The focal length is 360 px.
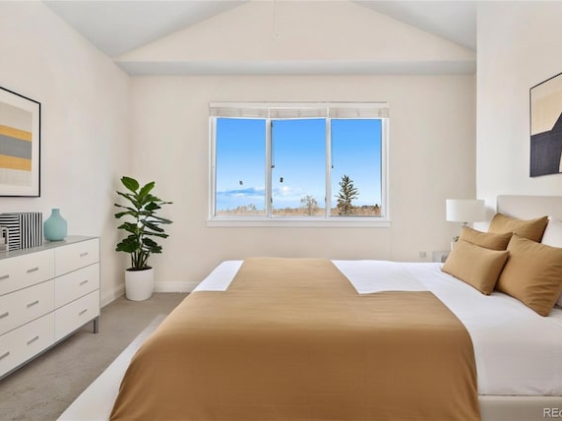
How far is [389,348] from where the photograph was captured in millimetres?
1422

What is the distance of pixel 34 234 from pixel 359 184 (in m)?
3.37

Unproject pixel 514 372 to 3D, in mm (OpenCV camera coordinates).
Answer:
(958, 665, 1430)

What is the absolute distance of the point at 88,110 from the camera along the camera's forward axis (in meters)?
3.63

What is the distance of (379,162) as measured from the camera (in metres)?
4.46

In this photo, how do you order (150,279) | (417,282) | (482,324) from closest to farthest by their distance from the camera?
1. (482,324)
2. (417,282)
3. (150,279)

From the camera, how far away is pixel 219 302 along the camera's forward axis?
72.5 inches

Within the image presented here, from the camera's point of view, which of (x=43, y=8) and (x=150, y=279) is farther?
(x=150, y=279)

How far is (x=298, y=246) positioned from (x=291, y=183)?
2.63ft

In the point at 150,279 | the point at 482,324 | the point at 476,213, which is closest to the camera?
the point at 482,324

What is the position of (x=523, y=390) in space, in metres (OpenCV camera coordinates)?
(0.99, 0.74, 1.42)

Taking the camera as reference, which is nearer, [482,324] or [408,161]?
[482,324]

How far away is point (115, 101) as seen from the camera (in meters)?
4.13

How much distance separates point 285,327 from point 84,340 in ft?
7.08

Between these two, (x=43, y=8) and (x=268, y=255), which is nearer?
(x=43, y=8)

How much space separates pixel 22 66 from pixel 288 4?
262 centimetres

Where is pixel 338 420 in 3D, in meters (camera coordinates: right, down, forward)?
(0.22, 0.82, 1.38)

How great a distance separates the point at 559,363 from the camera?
4.68ft

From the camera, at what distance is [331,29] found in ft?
12.8

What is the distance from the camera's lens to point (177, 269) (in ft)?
14.5

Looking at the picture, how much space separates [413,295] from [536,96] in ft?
5.54

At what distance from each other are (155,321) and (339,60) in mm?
3266

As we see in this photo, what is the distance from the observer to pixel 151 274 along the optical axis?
161 inches
